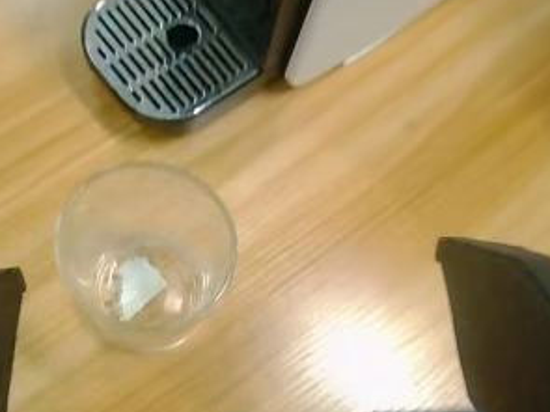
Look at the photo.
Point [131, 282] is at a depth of 28.8 cm.
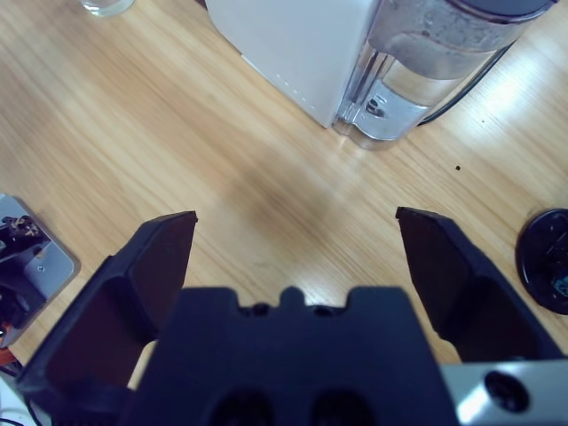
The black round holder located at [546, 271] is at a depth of 26.1 cm.
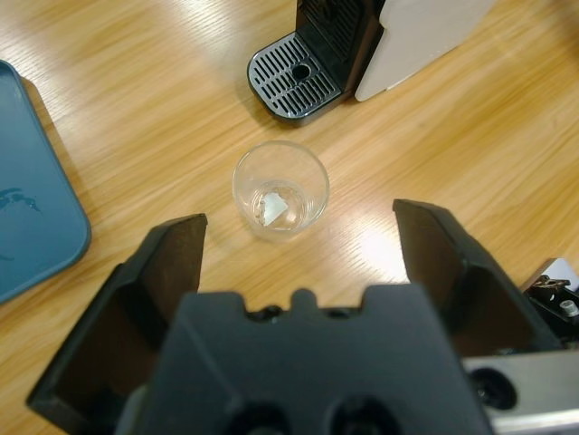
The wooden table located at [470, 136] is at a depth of 31.4 cm.
